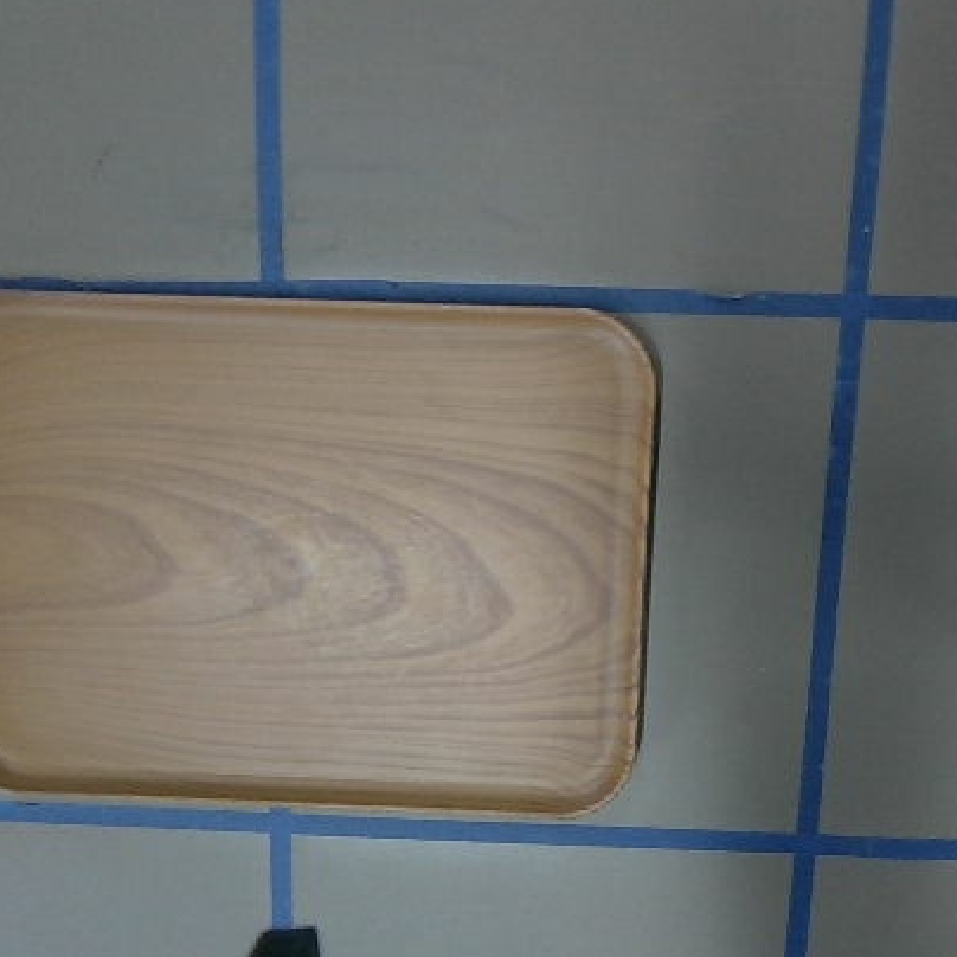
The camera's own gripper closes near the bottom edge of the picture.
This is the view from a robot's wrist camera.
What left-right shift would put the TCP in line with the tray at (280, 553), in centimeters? Left by 14 cm
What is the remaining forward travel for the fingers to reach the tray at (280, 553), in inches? About 13 in
